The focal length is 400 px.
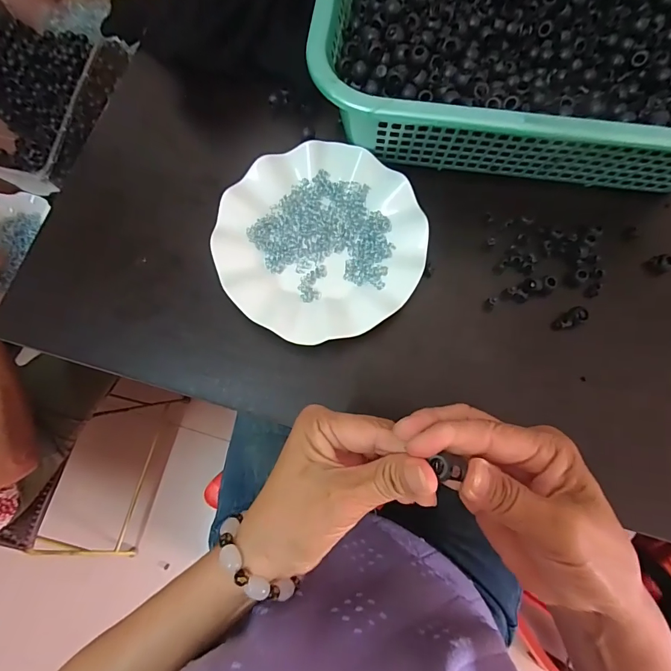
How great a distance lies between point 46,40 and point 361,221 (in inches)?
24.90

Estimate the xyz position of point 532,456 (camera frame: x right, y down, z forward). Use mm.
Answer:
(102, 63, 204)

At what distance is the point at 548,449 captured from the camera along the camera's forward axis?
205mm

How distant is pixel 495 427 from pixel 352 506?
85 mm

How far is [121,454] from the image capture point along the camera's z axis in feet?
2.89

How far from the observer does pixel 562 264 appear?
36.1 centimetres

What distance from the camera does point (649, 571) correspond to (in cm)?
57.2

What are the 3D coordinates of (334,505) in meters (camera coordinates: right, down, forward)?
(0.000, 0.086, 0.199)

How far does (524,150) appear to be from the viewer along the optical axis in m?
0.34

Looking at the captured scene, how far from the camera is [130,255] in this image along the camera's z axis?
375 mm

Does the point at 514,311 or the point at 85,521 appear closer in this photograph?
the point at 514,311

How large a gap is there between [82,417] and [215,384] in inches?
19.06

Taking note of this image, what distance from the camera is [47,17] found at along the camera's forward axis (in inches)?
25.76

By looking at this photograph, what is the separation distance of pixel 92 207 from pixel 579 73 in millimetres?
482

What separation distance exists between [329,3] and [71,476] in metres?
0.90

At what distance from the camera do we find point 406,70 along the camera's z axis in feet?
1.04

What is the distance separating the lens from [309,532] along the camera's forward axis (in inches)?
7.85

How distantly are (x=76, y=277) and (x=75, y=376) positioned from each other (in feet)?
1.10

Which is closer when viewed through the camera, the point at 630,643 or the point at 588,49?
the point at 630,643

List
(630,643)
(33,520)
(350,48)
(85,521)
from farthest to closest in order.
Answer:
(85,521)
(33,520)
(350,48)
(630,643)

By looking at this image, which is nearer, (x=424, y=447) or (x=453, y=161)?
(x=424, y=447)

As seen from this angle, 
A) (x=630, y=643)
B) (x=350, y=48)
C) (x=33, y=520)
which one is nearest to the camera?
(x=630, y=643)

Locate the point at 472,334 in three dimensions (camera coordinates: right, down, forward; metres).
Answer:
(0.122, -0.001, 0.353)
